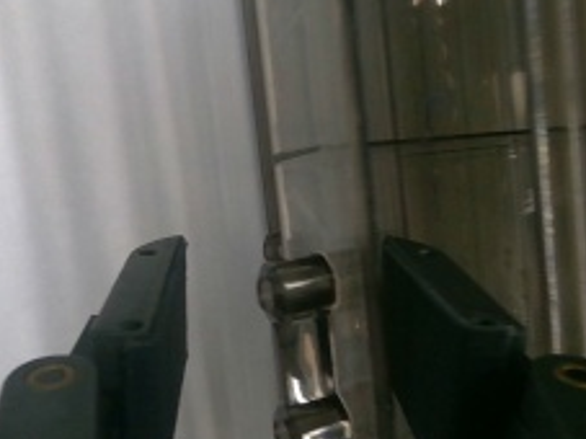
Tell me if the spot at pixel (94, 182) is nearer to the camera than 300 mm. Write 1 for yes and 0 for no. 1
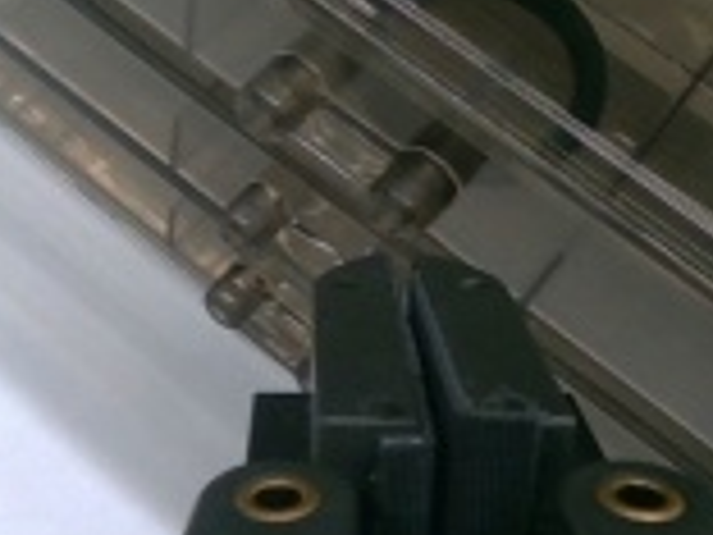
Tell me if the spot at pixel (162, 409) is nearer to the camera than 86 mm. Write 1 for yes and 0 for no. 0
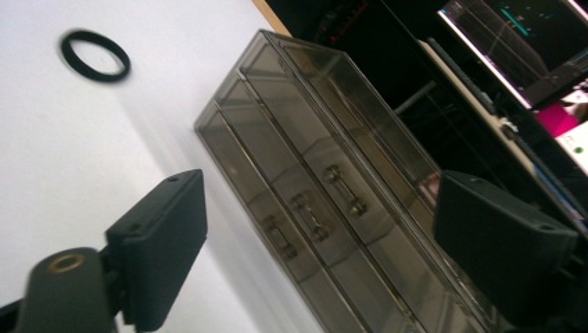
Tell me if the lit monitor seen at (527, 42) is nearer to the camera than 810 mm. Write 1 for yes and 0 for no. 0
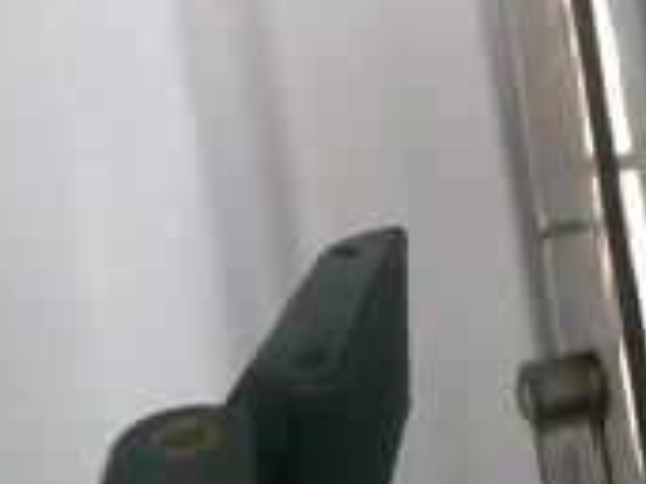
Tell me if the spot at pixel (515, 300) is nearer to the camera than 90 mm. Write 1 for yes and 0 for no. 0
